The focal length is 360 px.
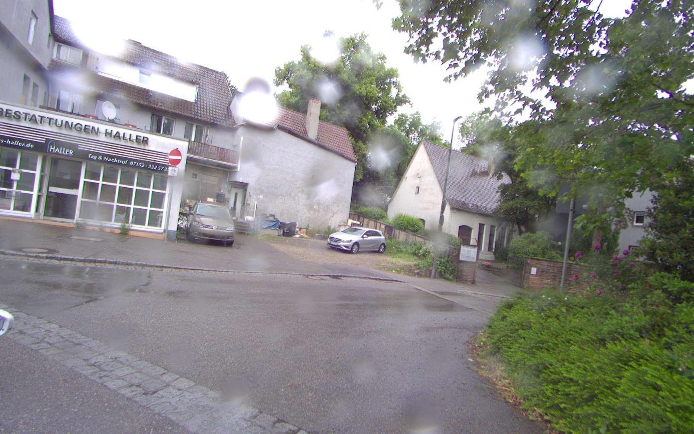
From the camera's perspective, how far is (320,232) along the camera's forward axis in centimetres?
2753

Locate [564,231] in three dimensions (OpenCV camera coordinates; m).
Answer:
(19.23, 0.41, 31.83)

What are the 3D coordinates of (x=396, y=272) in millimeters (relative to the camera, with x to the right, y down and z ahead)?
(2344, 2159, 17393)

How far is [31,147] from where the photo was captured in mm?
11532

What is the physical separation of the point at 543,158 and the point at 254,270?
812 centimetres

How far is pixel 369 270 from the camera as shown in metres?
16.2

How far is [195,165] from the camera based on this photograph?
24.0 metres

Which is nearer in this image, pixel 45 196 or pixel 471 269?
pixel 45 196

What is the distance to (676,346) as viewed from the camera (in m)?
3.22

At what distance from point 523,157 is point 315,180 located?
21.0 metres

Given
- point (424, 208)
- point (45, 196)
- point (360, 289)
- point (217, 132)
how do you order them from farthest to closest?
1. point (424, 208)
2. point (217, 132)
3. point (45, 196)
4. point (360, 289)

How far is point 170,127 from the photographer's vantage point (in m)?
26.4

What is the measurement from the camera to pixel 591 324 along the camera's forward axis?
14.2 ft

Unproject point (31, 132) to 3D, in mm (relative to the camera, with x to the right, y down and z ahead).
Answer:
(-10832, -3114, 12192)

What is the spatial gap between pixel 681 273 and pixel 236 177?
77.4 feet

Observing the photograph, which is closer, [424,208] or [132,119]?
[132,119]

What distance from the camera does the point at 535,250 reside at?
70.2 ft

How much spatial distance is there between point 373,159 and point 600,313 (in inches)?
1906

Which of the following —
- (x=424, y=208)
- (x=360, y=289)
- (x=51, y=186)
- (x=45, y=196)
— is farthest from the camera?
(x=424, y=208)

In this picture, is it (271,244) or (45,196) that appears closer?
(45,196)

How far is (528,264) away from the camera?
20650mm

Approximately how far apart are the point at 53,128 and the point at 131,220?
3.88m

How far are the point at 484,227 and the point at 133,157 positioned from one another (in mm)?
28087
